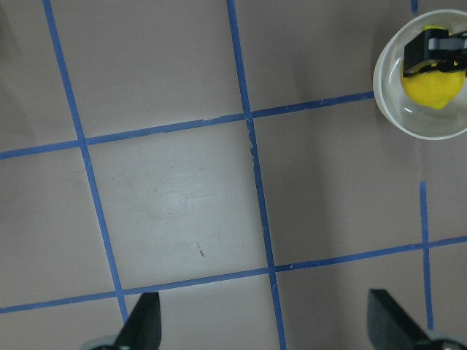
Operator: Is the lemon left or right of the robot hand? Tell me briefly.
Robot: Looks like right.
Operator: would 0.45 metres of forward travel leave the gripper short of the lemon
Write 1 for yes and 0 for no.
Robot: 0
